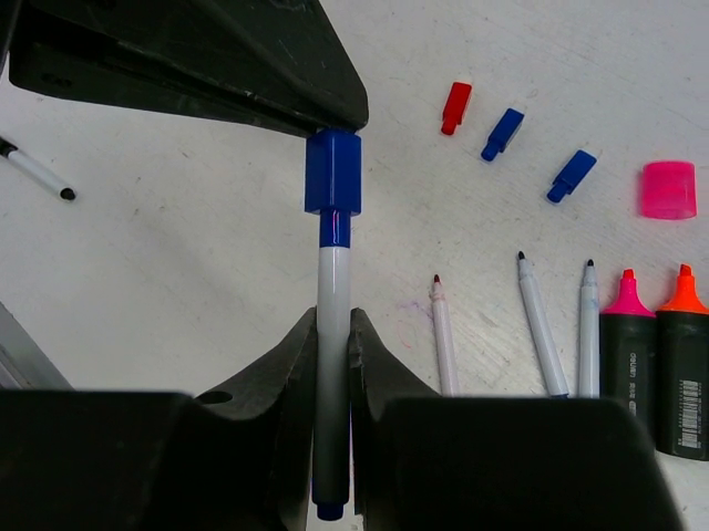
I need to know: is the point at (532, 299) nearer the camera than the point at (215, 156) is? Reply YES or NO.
YES
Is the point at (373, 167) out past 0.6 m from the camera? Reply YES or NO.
NO
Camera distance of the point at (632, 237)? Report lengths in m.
approximately 0.253 m
